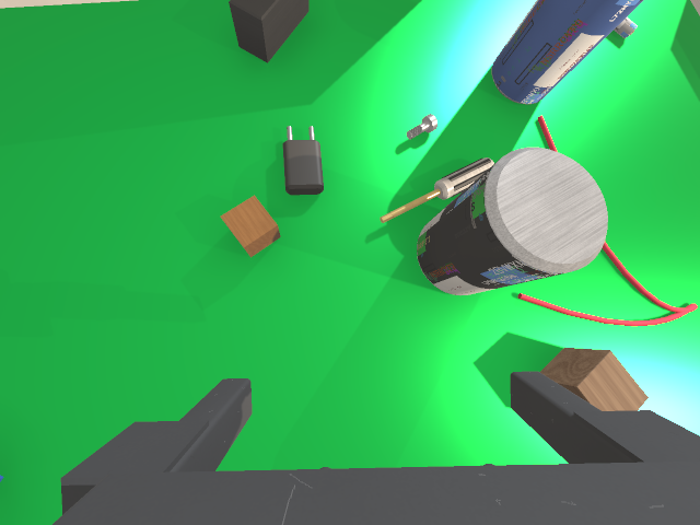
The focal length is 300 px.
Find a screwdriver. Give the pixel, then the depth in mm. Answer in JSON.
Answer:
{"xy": [447, 186], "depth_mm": 260}

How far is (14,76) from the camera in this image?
0.805 feet

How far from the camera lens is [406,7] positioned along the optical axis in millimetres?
324

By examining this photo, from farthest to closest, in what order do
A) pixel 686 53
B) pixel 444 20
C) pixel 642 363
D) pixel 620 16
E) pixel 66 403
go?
pixel 686 53 → pixel 444 20 → pixel 642 363 → pixel 620 16 → pixel 66 403

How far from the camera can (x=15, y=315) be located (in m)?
0.208

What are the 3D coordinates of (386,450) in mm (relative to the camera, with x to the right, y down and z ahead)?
(27, 140, 224)

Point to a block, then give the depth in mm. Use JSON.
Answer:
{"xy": [252, 225], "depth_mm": 217}

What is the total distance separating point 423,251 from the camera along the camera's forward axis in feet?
0.796

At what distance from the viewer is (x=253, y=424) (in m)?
0.214

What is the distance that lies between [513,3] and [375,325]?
1.330ft

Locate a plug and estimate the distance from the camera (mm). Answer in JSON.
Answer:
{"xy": [302, 165], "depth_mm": 247}

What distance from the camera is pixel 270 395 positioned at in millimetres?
220

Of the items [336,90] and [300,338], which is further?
[336,90]

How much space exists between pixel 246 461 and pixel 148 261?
0.532 feet

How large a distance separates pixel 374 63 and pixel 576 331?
0.318 m

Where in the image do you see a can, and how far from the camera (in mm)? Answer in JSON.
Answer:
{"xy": [515, 225], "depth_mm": 155}

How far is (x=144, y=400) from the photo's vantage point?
0.683 ft

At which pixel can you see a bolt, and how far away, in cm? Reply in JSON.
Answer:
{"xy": [426, 126], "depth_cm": 28.0}

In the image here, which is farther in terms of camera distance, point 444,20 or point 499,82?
point 444,20

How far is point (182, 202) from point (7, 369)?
0.157 metres

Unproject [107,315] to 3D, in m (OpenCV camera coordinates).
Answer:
(-0.175, 0.038, 0.216)

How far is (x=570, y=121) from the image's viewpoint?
1.056 ft
